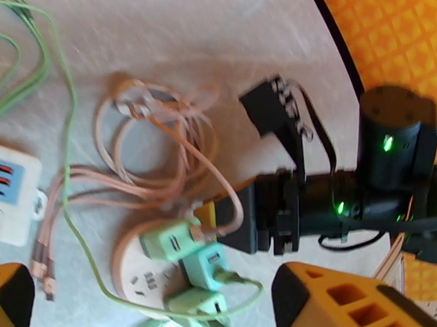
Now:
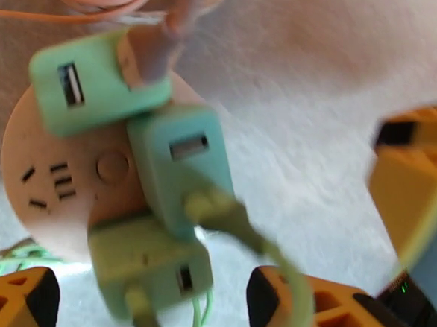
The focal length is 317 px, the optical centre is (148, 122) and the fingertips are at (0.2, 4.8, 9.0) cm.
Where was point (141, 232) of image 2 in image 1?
[195, 292]
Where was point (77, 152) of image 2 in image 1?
[156, 267]
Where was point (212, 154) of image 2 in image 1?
[221, 259]
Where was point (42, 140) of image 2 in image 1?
[140, 263]
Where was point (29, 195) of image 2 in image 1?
[135, 289]
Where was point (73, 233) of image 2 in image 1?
[156, 304]
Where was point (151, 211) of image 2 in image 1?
[193, 286]
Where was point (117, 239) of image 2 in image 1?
[183, 299]
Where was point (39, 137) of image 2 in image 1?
[138, 262]
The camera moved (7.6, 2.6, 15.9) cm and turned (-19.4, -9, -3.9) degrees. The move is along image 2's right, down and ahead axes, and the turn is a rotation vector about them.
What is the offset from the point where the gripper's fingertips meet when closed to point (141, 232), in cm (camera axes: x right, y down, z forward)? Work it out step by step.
Same point in image 1: (195, 292)
Lens distortion: too large to triangulate
Estimated depth: about 11.5 cm
Right of the camera: about -0.3 cm
Down from the camera: about 4.2 cm
Offset = (right, down, depth) - fingertips = (-0.3, 4.2, 11.5) - (0.2, 4.8, 9.0) = (-0.5, -0.6, 2.5) cm
Between the fingers? no
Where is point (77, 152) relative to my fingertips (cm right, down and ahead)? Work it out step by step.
Same point in image 1: (156, 267)
Lens distortion: small
Without the rotation = (156, 267) rotated by (19.4, 9, 3.9) degrees = (198, 154)
Parallax in x = 198 - 77 = 121 px
Pixels from centre = 198 - 148 = 50 px
Depth = (focal length * move right - pixels from centre * move ahead) / parallax = (317 * 7.6 - 50 * 15.9) / 121 = (2409.2 - 795) / 121 = 1614.2 / 121 = 13.3 cm
Right of the camera = (x - centre x) * depth / focal length = (77 - 148) * 13.3 / 317 = -3.0 cm
Down from the camera = (y - centre y) * depth / focal length = (152 - 122) * 13.3 / 317 = 1.3 cm
Offset = (right, down, depth) - fingertips = (-3.0, 1.3, 13.3) - (0.2, 4.8, 9.0) = (-3.2, -3.5, 4.3) cm
Between the fingers? no
